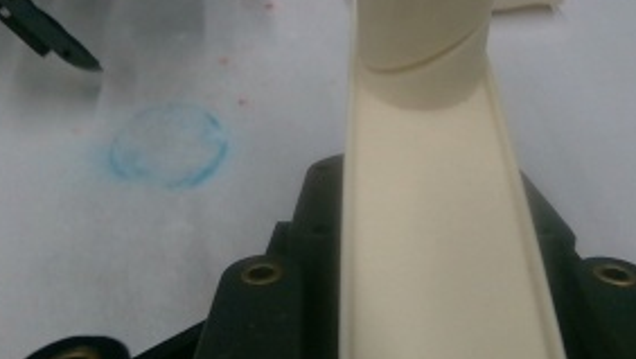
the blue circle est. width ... 47 millimetres
